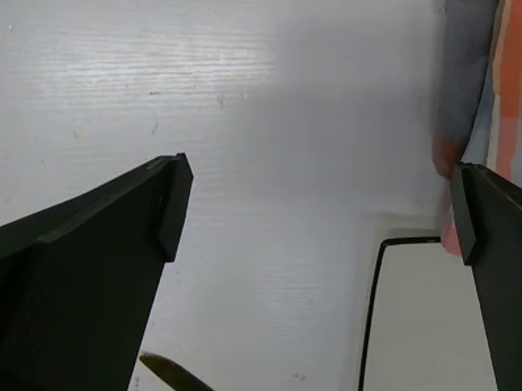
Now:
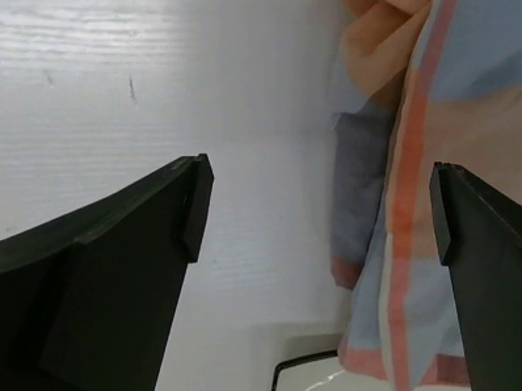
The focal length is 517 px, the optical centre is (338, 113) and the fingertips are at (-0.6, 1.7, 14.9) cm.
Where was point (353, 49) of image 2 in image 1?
out of view
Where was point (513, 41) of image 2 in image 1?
out of view
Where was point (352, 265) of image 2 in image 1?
[455, 146]
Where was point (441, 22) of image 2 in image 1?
out of view
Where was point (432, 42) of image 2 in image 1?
out of view
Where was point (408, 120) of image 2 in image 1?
out of view
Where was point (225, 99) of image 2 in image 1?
out of view
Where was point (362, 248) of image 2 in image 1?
[467, 122]
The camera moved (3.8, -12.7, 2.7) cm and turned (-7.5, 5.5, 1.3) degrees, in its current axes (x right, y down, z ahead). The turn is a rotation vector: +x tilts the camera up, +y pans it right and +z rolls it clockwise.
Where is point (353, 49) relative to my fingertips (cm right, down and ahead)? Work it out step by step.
In image 1: out of view, so can't triangulate
Estimated depth ≈ 29.2 cm
Right of the camera = (x - centre x) × depth / focal length = (353 - 338) × 29.2 / 517 = 0.8 cm
Down from the camera = (y - centre y) × depth / focal length = (49 - 113) × 29.2 / 517 = -3.6 cm
Offset = (right, down, depth) - fingertips = (0.8, -3.6, 29.2) - (-0.6, 1.7, 14.9) = (1.4, -5.3, 14.3) cm
Between the fingers? no
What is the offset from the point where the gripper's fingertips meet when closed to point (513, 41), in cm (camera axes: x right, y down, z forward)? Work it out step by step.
In image 1: out of view, so can't triangulate
Estimated depth ≈ 27.3 cm
Right of the camera = (x - centre x) × depth / focal length = (513 - 338) × 27.3 / 517 = 9.2 cm
Down from the camera = (y - centre y) × depth / focal length = (41 - 113) × 27.3 / 517 = -3.8 cm
Offset = (right, down, depth) - fingertips = (9.2, -3.8, 27.3) - (-0.6, 1.7, 14.9) = (9.8, -5.5, 12.4) cm
Between the fingers? no
